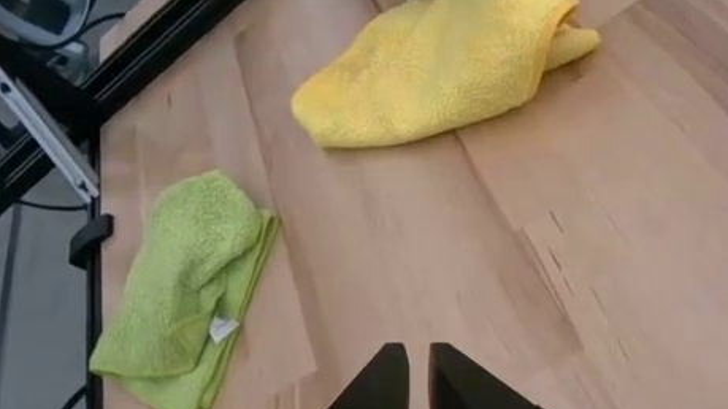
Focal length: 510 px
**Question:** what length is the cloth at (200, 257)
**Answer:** 16.7cm

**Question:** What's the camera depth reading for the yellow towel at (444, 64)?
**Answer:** 31.4cm

